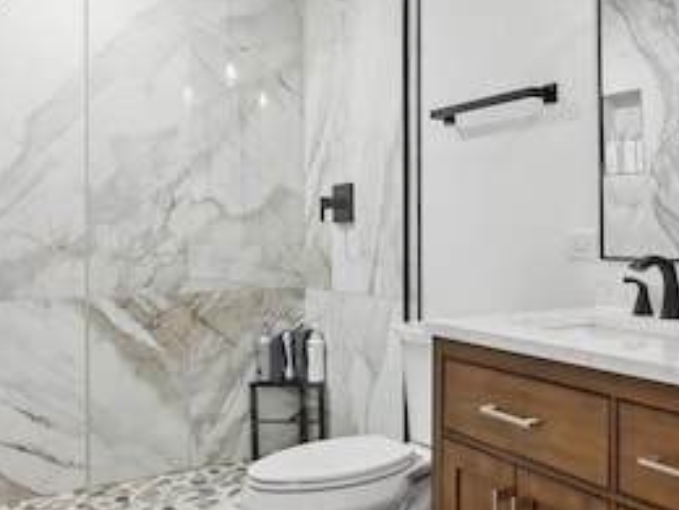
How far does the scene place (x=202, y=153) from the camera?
3.59 metres

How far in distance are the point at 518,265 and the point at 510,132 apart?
1.44 feet

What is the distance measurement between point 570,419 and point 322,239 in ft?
7.70

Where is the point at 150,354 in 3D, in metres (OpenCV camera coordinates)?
(-0.75, 0.41, 3.70)

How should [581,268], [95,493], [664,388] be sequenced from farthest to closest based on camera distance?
[95,493] > [581,268] > [664,388]

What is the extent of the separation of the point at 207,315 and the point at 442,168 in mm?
1334

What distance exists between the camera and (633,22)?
6.68ft

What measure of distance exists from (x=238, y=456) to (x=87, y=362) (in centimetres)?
73

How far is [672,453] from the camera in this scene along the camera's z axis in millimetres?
1252

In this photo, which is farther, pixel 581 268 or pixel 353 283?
pixel 353 283

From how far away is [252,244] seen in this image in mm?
3733

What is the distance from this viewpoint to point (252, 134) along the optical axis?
3.67m

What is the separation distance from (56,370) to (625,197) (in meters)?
2.51

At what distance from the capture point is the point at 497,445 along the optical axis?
5.65 ft

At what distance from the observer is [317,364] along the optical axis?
3.69 meters

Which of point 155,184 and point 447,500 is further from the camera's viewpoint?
point 155,184

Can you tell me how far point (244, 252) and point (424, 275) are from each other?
978 mm

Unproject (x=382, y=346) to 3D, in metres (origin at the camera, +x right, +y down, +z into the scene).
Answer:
(0.19, 0.37, 3.33)

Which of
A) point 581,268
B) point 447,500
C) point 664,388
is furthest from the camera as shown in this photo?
point 581,268

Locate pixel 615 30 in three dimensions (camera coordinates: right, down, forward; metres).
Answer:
(0.76, -0.62, 2.10)

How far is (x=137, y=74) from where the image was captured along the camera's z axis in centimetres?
355

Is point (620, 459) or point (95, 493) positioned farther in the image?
point (95, 493)

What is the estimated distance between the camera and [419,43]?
308 cm
